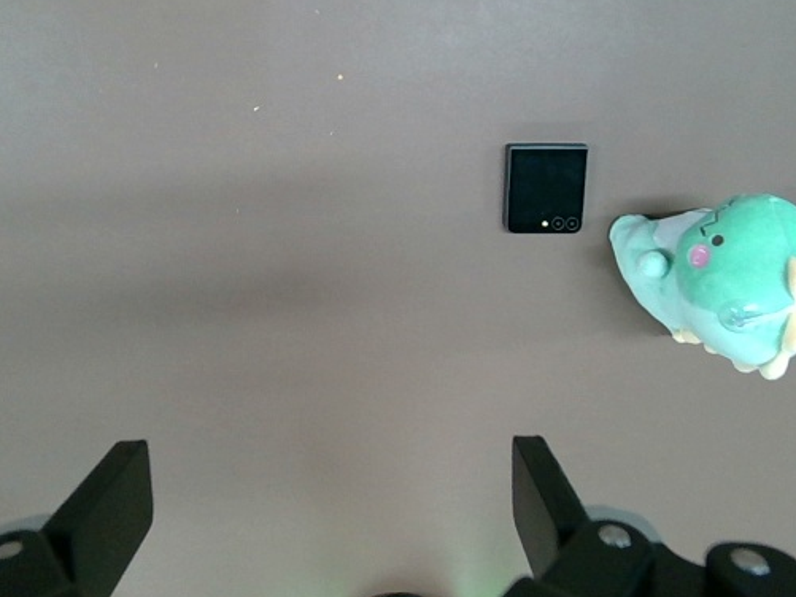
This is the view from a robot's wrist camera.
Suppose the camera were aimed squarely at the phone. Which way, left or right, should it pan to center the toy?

right

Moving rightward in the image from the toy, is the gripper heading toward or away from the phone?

away from

